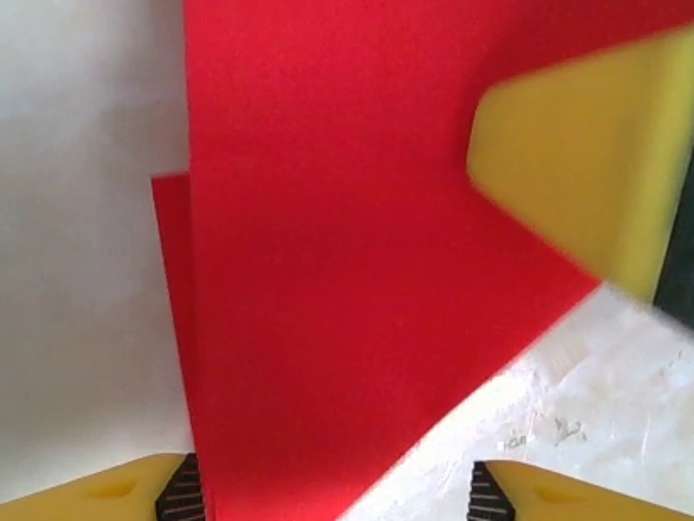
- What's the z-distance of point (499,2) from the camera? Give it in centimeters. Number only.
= 13.0
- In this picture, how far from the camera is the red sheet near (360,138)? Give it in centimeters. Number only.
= 12.5
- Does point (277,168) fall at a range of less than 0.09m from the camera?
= No
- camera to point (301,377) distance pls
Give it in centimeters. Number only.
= 12.9
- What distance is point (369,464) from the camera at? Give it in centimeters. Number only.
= 13.6
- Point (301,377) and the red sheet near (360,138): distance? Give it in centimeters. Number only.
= 4.7
